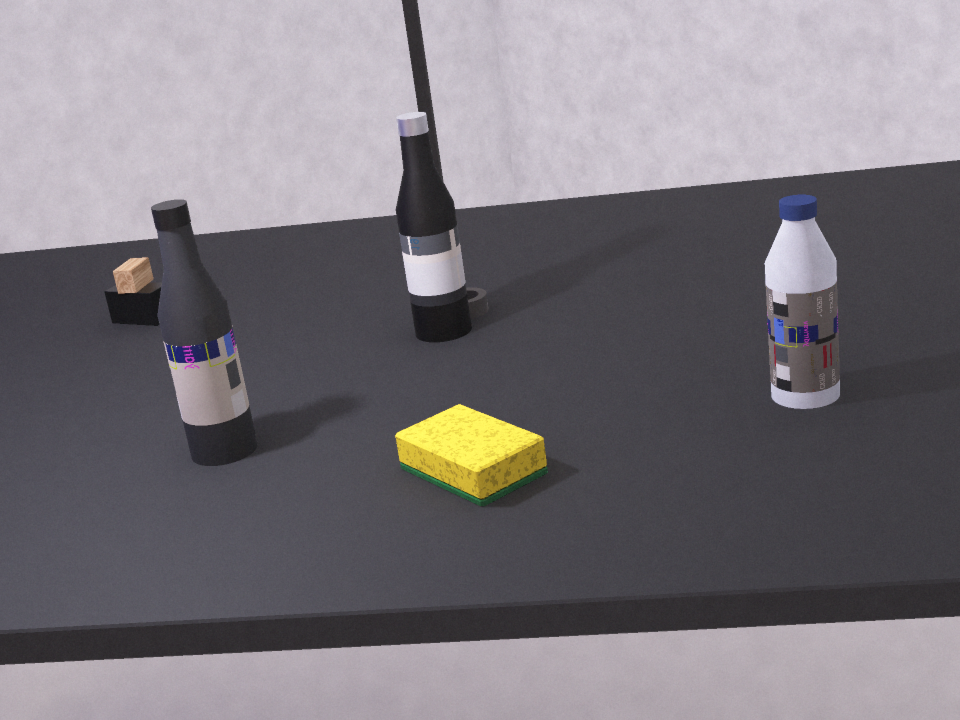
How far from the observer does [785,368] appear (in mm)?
1123

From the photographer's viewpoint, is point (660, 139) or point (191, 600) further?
point (660, 139)

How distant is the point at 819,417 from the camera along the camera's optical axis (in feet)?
3.647

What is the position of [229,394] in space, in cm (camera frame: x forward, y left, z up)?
(116.0, 21.8, -3.0)

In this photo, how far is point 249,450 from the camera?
1188 mm

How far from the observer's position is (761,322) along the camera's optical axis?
1317 millimetres

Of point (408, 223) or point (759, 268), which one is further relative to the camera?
point (759, 268)

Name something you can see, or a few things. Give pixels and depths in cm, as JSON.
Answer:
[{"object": "block", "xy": [135, 305], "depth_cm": 154.4}, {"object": "sponge", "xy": [472, 454], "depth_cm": 105.7}]

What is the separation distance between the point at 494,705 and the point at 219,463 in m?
1.213

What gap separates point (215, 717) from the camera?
2325 mm

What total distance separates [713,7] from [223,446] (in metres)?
2.730

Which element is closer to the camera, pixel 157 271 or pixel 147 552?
pixel 147 552

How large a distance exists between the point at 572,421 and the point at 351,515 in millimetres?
222

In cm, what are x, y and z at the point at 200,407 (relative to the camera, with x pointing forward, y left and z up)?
(115.5, 24.2, -4.1)

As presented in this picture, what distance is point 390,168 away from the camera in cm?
400.1

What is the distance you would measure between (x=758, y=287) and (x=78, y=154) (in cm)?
233.6

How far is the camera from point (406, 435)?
110.5 centimetres

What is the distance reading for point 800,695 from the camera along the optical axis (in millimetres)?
2175
